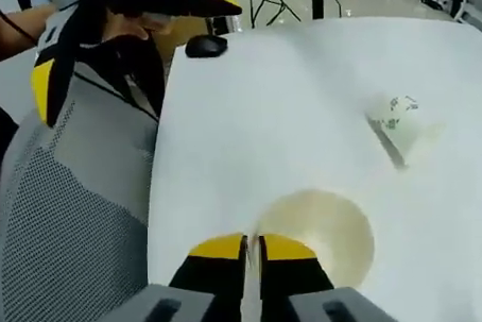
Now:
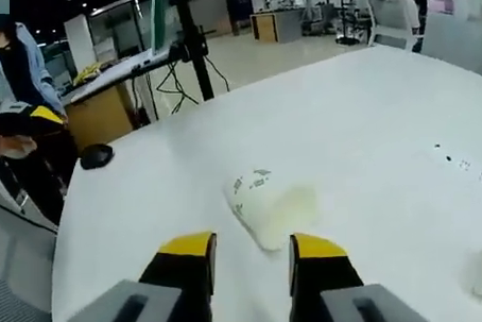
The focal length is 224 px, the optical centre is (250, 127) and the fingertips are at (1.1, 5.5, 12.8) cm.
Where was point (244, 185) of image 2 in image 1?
[400, 105]
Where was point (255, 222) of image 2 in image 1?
[407, 137]
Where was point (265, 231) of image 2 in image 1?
[411, 146]
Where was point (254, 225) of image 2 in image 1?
[401, 140]
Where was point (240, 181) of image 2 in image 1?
[396, 100]
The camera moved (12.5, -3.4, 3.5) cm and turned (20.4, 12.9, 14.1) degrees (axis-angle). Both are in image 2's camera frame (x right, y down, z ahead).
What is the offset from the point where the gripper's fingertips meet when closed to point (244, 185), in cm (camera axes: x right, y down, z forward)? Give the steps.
Same point in image 1: (400, 105)
Lens distortion: too large to triangulate
Depth ≈ 21.4 cm
Right of the camera ≈ -0.6 cm
Down from the camera ≈ 5.7 cm
Offset = (right, down, depth) − fingertips = (-0.6, 5.7, 21.4) − (1.1, 5.5, 12.8) = (-1.7, 0.2, 8.6) cm
Is that point where the fingertips would close? no
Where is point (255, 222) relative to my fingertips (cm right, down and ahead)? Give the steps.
Same point in image 1: (407, 137)
Lens distortion: too large to triangulate
Depth ≈ 18.7 cm
Right of the camera ≈ 0.4 cm
Down from the camera ≈ 8.5 cm
Offset = (right, down, depth) − fingertips = (0.4, 8.5, 18.7) − (1.1, 5.5, 12.8) = (-0.7, 3.0, 5.9) cm
Is that point where the fingertips would close? no
